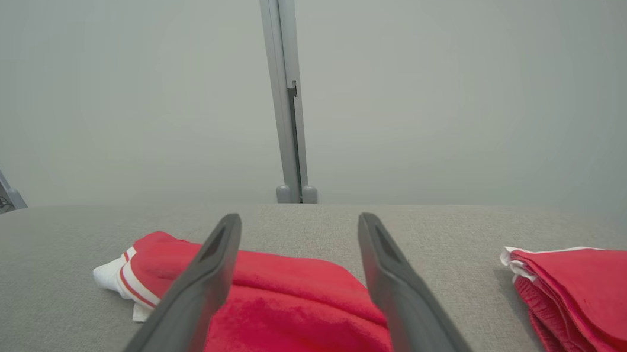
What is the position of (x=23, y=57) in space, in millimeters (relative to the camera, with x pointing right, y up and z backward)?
(-761, 314, -711)

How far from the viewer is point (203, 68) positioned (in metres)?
0.681

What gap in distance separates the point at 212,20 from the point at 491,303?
2.279 feet

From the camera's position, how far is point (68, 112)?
2.521 ft

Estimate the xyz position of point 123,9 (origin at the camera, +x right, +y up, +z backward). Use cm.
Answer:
(-42.6, 37.5, -64.0)

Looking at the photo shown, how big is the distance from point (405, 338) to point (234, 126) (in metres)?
0.723

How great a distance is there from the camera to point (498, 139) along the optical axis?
0.671 m

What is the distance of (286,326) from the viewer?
0.169m

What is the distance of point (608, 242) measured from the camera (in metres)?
0.340

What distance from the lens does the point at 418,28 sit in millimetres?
597

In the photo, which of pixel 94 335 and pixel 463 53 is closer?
pixel 94 335

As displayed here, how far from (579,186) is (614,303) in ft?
2.077

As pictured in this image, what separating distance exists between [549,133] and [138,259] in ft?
2.595

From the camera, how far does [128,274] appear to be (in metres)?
0.232

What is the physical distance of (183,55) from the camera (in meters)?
0.672

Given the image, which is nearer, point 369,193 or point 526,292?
point 526,292

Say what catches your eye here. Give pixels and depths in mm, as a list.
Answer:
- garment (295,325): 167 mm

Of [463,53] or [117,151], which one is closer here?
[463,53]
